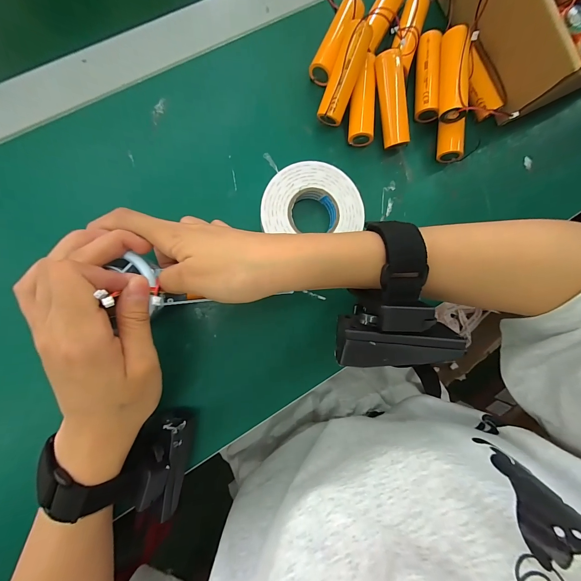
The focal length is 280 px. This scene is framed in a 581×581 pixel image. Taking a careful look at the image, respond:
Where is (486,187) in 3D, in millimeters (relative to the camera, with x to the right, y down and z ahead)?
(193, -102, 278)

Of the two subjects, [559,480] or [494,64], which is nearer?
[559,480]

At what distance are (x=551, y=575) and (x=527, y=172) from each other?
0.322 metres

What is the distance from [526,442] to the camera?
18.7cm

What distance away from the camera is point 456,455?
0.549 ft

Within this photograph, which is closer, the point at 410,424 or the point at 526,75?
the point at 410,424

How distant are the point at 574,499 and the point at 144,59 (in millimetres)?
424

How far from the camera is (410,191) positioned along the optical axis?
26.7cm

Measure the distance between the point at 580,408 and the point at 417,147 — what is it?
0.234 meters

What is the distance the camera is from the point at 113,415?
0.159 metres

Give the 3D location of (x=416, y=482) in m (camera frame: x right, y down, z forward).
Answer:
(0.074, 0.113, 0.165)

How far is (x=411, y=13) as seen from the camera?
0.837 ft

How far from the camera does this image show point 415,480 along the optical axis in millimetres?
166

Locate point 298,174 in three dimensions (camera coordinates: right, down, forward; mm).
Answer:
(7, -96, 234)

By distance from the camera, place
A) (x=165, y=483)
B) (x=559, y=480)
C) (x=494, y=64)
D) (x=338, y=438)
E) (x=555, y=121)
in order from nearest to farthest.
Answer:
1. (x=559, y=480)
2. (x=165, y=483)
3. (x=338, y=438)
4. (x=494, y=64)
5. (x=555, y=121)

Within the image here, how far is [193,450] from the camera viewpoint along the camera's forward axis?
0.231 metres

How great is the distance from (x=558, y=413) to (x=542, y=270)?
10.1cm

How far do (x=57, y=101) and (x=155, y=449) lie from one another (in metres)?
0.289

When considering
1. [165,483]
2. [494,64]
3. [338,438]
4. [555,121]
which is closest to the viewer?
[165,483]

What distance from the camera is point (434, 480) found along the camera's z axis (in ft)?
0.530

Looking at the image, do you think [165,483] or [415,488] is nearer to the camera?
[415,488]

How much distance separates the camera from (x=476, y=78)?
260 mm

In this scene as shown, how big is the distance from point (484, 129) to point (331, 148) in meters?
0.160
